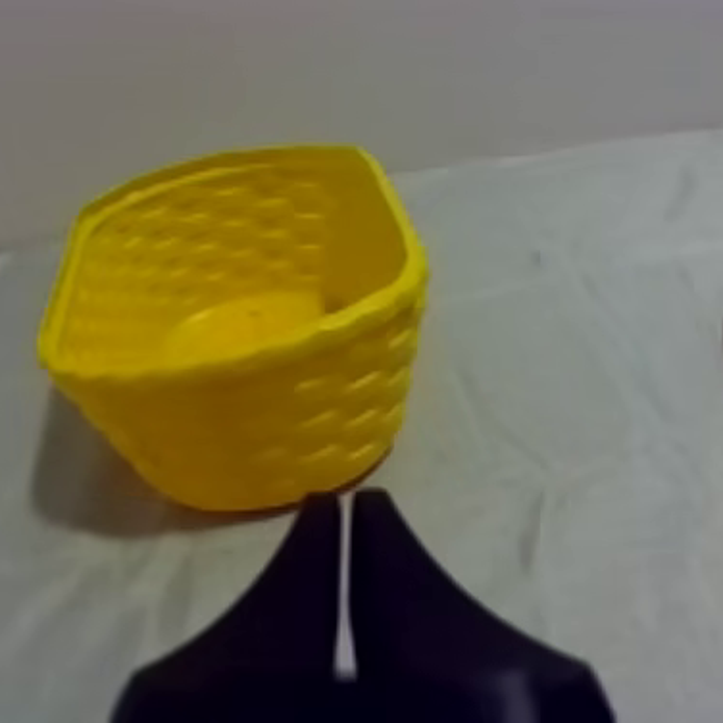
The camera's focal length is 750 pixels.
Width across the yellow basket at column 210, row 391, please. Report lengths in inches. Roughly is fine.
7 in
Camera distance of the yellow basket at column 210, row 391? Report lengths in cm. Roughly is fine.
31 cm
